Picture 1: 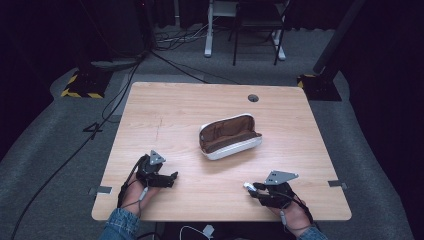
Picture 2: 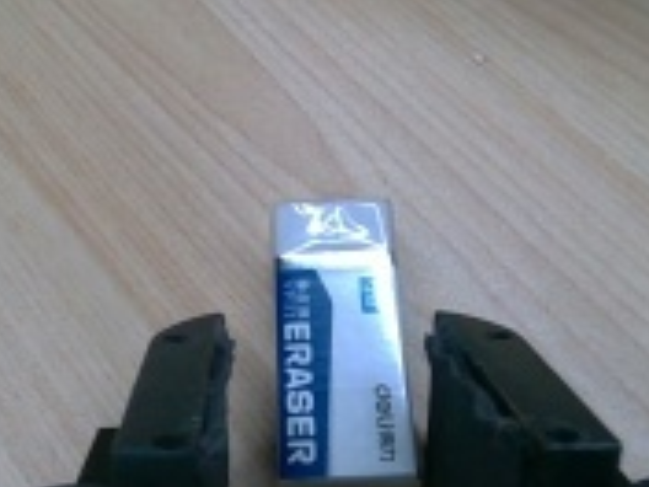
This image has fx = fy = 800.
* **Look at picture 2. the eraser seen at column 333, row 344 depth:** 10.6 cm
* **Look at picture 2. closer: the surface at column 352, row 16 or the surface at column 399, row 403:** the surface at column 399, row 403
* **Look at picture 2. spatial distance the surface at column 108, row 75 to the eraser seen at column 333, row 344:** 7.4 cm
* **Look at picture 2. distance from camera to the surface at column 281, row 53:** 15.1 cm
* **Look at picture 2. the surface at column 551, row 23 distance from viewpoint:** 15.6 cm
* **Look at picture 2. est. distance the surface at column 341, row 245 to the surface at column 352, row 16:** 6.0 cm
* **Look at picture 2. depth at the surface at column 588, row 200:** 13.4 cm
